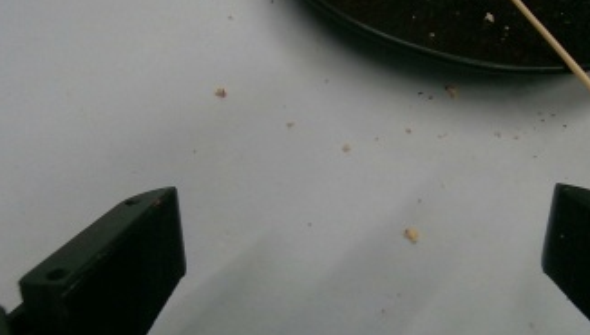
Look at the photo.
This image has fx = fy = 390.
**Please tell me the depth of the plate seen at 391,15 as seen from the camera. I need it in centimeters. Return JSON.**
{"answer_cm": 16.9}

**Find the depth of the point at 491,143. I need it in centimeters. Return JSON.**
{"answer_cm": 15.1}

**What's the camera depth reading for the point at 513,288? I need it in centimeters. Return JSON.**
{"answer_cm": 12.0}

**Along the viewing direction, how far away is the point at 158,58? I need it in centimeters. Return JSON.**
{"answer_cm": 17.3}

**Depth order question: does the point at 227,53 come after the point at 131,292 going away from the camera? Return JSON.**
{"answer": true}

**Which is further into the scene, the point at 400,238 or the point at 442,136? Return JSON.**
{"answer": "point at 442,136"}

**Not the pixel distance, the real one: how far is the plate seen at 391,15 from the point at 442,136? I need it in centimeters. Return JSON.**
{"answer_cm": 5.9}

